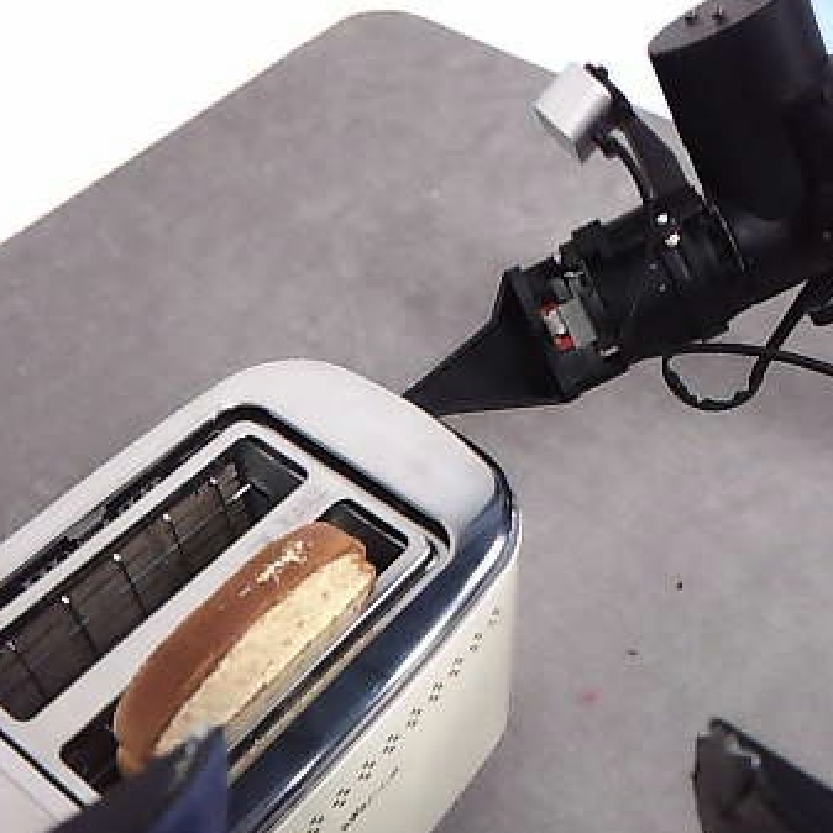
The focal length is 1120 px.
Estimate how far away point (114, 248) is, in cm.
80.2
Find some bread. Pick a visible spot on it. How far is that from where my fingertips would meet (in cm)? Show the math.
Where the fingertips would meet: pixel (462, 761), depth ≈ 13.3 cm
Bread: pixel (243, 643), depth ≈ 35.1 cm
Forward = object depth − fingertip depth = 35.1 − 13.3 = 21.8 cm
Right of the fingertips ≈ -6.9 cm
Down from the fingertips ≈ 0.7 cm
Straight-line distance = √(forward² + right² + down²) = √(21.8² + (-6.9)² + 0.7²) = 22.9 cm
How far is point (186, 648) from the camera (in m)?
0.340
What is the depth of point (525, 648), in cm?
60.8
